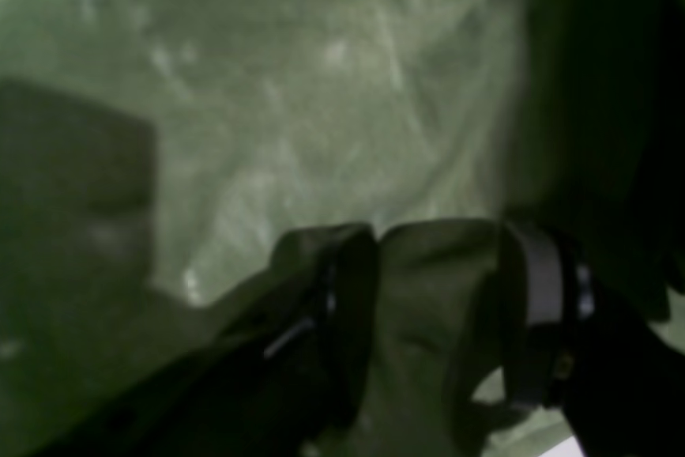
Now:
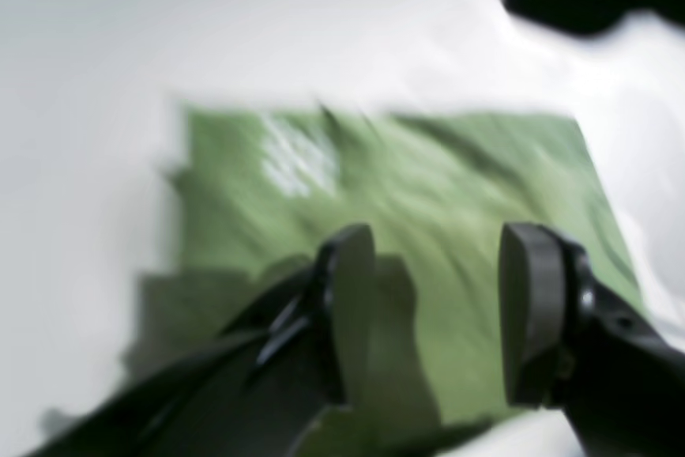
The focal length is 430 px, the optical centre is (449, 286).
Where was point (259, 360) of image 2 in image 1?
on the gripper
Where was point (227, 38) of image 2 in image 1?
out of view
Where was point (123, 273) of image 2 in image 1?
out of view
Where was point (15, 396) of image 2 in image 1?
out of view
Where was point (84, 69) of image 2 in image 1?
out of view
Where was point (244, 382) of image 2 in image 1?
on the gripper
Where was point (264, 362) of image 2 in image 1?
on the gripper
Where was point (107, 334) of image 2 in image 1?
out of view
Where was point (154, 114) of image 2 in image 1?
out of view
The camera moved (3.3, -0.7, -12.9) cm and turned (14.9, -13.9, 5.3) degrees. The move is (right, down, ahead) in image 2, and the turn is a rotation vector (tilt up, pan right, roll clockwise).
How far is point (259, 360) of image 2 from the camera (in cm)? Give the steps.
In image 1: it moves with the camera, so can't triangulate
Depth by eye: about 7.4 cm
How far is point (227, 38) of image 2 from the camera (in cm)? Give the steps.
In image 1: out of view, so can't triangulate
Depth by eye: about 25.7 cm
